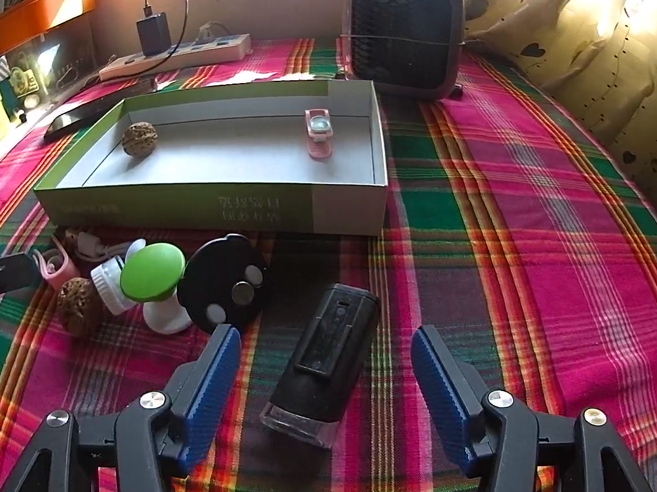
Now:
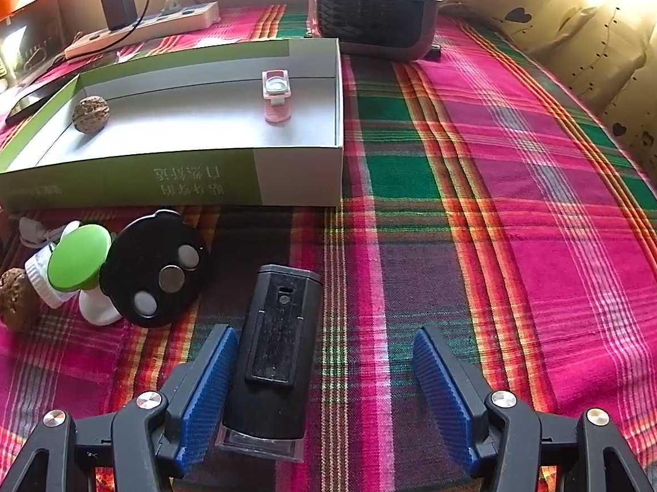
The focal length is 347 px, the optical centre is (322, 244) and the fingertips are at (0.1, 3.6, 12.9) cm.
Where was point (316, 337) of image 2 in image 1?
[366, 344]
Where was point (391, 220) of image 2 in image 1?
[424, 248]
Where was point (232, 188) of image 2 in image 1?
[288, 218]
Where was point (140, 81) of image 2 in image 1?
[185, 110]
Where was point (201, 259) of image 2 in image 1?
[264, 278]
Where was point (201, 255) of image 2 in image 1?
[264, 274]
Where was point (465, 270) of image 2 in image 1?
[487, 290]
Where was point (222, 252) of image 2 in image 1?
[278, 272]
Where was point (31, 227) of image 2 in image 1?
[91, 242]
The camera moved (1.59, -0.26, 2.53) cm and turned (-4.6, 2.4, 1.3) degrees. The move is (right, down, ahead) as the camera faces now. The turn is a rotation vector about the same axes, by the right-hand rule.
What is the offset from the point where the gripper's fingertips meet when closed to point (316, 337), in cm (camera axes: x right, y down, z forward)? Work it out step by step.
Match in image 1: (366, 344)
Lens distortion: small
Without the rotation = (366, 344) rotated by (4.6, -2.4, -1.3) degrees = (352, 313)
Disparity in x = 352 - 316 = 36 px
Pixels from centre = 352 - 322 = 30 px
Depth = (focal length * move right - pixels from centre * move ahead) / disparity = (347 * 1.59 - 30 * 2.53) / 36 = (551.73 - 75.9) / 36 = 475.83 / 36 = 13.2 cm
Right of the camera = (x - centre x) * depth / focal length = (316 - 322) * 13.2 / 347 = -0.2 cm
Down from the camera = (y - centre y) * depth / focal length = (337 - 244) * 13.2 / 347 = 3.5 cm
Offset = (right, down, depth) - fingertips = (-0.2, 3.5, 13.2) - (0.1, 3.6, 12.9) = (-0.3, -0.1, 0.3) cm
Is that point where the fingertips would close? yes
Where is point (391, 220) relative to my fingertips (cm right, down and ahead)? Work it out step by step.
Match in image 1: (424, 248)
Lens distortion: too large to triangulate
Depth by eye ~ 16.1 cm
Right of the camera = (x - centre x) * depth / focal length = (391 - 322) * 16.1 / 347 = 3.2 cm
Down from the camera = (y - centre y) * depth / focal length = (220 - 244) * 16.1 / 347 = -1.1 cm
Offset = (right, down, depth) - fingertips = (3.2, -1.1, 16.1) - (0.1, 3.6, 12.9) = (3.1, -4.7, 3.2) cm
Is that point where the fingertips would close? no
